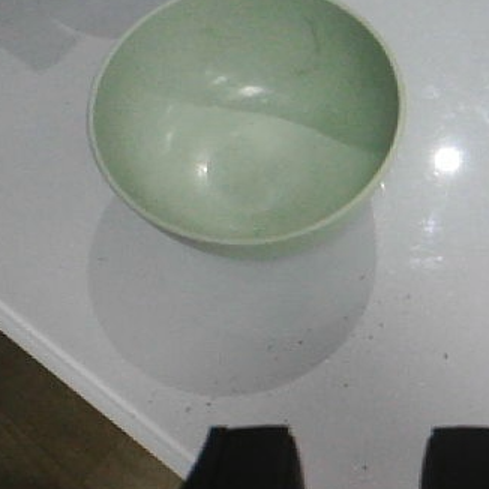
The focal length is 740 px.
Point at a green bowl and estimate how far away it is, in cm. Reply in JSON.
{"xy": [248, 108], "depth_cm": 37.0}
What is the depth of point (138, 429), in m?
0.32
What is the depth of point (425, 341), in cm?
33.8
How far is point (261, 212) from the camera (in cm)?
35.2
